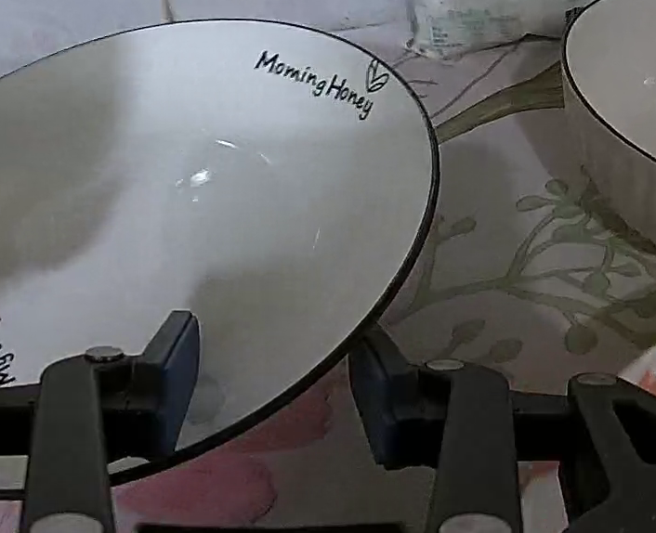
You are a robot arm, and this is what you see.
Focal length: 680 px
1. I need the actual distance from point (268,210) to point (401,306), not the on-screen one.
5.2 centimeters
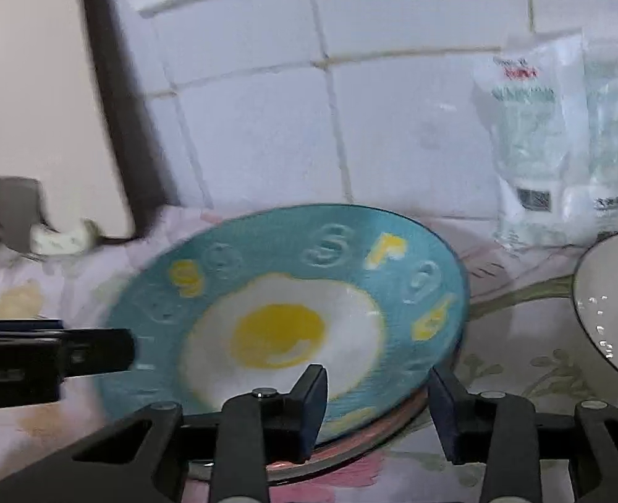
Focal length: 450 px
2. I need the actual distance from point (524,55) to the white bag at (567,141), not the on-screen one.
6.0 centimeters
